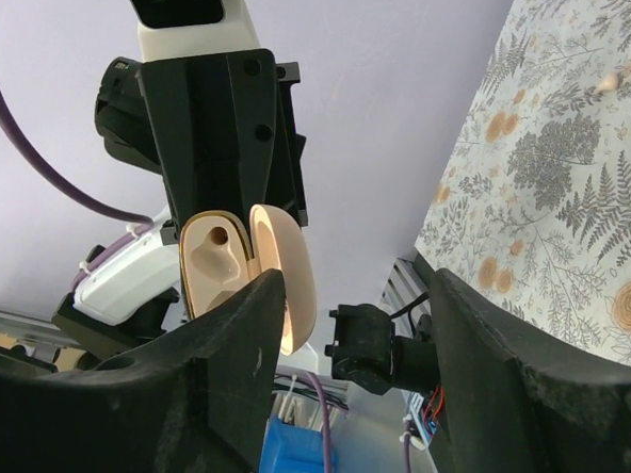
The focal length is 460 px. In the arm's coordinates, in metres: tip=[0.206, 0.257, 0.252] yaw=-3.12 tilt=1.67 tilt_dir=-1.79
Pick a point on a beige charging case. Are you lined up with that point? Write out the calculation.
Beige charging case: pixel (222, 260)
Going straight down, the gripper lands: right of the image
Offset right in the image ≈ -0.019 m
Offset up in the image ≈ 0.011 m
Image right, in the arm's axes = (cos(yaw), sin(yaw)) = (cos(-3.12), sin(-3.12)) = (-1.000, -0.022)
Image up, in the arm's axes = (-sin(yaw), cos(yaw)) = (0.022, -1.000)
Move = offset right × image right + offset up × image up = -0.019 × (-1.000, -0.022) + 0.011 × (0.022, -1.000) = (0.019, -0.011) m
New position = tip + move = (0.206, 0.257) + (0.019, -0.011) = (0.225, 0.246) m
Length of the move = √(0.019² + (-0.011)²) = 0.022 m
Lined up (within 0.02 m)? 0.022 ≥ 0.02, so no
